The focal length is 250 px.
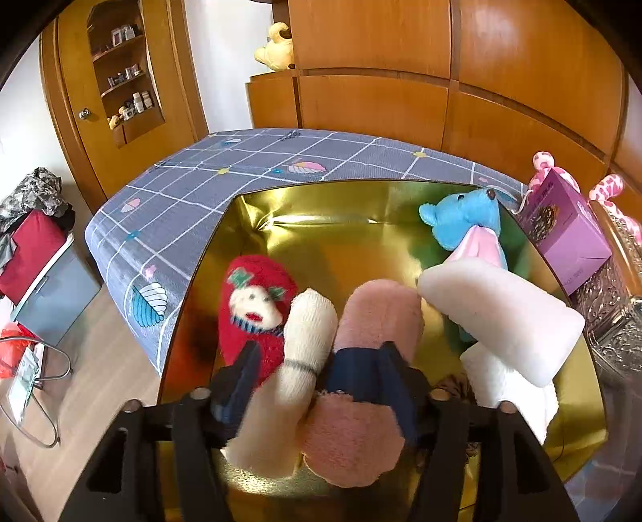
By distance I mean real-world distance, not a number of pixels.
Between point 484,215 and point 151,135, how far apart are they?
1789mm

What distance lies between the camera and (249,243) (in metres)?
0.246

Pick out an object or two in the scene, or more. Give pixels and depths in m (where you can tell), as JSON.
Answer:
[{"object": "white foam block", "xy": [502, 313], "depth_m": 0.094}, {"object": "blue plush bear", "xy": [462, 221], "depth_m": 0.177}, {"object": "thin black band", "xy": [296, 363]}, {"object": "pink fluffy roll", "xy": [369, 361], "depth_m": 0.121}, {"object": "shiny gold box", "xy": [321, 209], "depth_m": 0.245}]

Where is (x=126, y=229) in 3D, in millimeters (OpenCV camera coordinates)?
(-322, -85, 313)

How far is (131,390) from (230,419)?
2.973 ft

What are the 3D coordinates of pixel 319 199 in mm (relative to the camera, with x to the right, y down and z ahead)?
(1, -81, 237)

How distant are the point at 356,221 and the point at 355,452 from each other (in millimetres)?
212

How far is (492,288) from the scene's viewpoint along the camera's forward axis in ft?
0.334

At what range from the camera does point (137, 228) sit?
30.8 centimetres

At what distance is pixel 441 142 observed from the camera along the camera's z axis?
41.1 centimetres

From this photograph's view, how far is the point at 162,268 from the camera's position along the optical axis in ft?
0.778

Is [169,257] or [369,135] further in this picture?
[369,135]

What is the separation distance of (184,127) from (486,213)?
185.5 centimetres

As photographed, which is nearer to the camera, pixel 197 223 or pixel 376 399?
pixel 376 399

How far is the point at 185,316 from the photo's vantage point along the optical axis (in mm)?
138

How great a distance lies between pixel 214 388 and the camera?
77mm

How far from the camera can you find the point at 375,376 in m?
0.116
